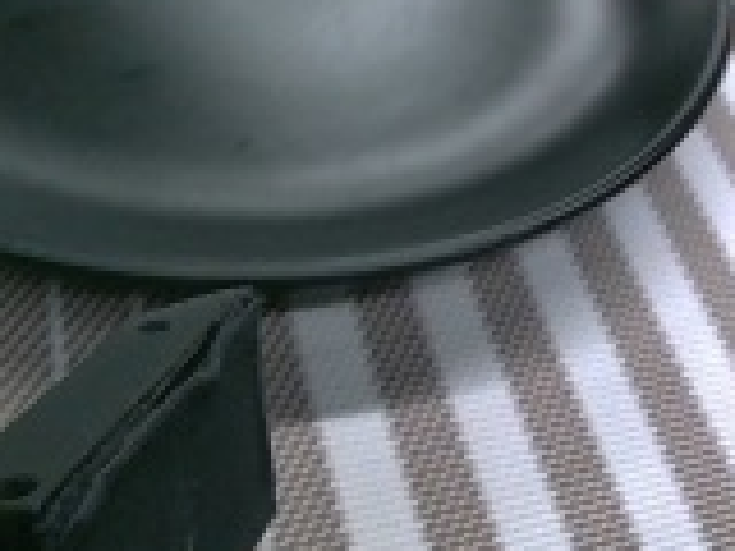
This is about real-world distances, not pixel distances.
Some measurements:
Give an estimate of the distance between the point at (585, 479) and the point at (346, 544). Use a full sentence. Measured in 3D, the distance from the point at (585, 479) to the point at (346, 544) is 4.1 centimeters.
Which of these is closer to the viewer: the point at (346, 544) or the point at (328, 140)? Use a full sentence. In the comparison between the point at (346, 544) and the point at (328, 140), the closer to the camera is the point at (346, 544).
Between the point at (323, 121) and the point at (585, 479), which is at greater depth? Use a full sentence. Between the point at (585, 479) and the point at (323, 121), the one that lies farther from the camera is the point at (323, 121).
